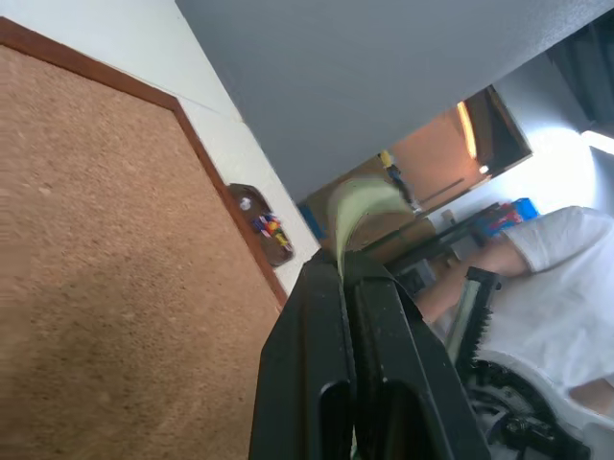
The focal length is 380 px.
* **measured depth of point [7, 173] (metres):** 0.141
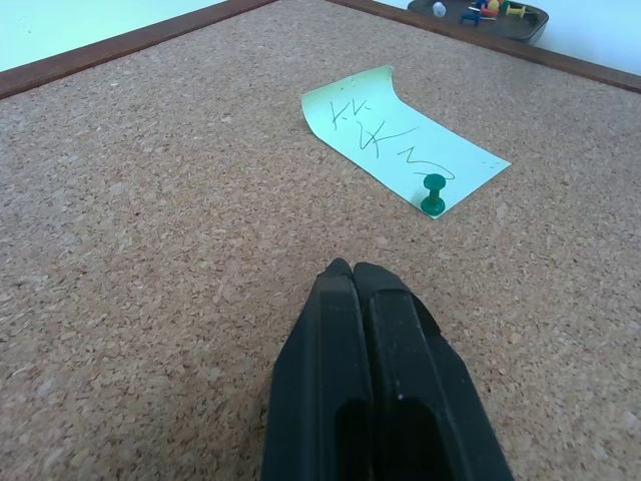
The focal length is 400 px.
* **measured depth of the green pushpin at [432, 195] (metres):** 0.129
